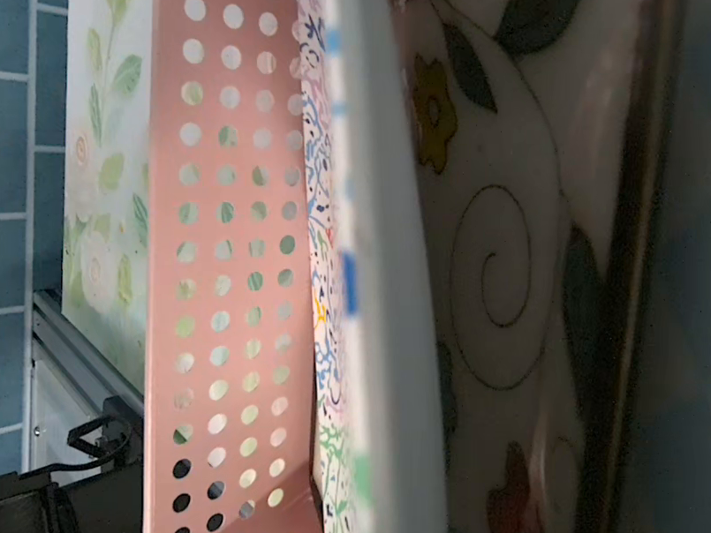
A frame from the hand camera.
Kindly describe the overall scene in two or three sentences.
Several decorated items stand close together, including a pink piece perforated with rows of round holes and surfaces painted with flowers and leaves. A pale rim with coloured marks passes down the middle, and a shadowed surface with a spiral and floral design lies to its right. Blue tiles appear along the left edge, with black equipment in the lower left corner.

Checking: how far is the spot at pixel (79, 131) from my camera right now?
Roughly 52.6 cm from the viewpoint.

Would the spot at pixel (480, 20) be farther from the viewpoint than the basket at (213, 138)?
no

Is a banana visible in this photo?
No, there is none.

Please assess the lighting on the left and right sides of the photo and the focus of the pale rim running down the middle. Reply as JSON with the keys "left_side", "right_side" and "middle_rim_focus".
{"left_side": "bright", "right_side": "dark", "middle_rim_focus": "blurred"}

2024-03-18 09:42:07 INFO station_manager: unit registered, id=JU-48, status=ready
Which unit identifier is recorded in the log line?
JU-48

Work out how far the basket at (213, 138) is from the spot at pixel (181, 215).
3.1 cm

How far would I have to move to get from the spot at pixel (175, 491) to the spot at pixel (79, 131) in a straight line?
It comes to 36.3 cm.

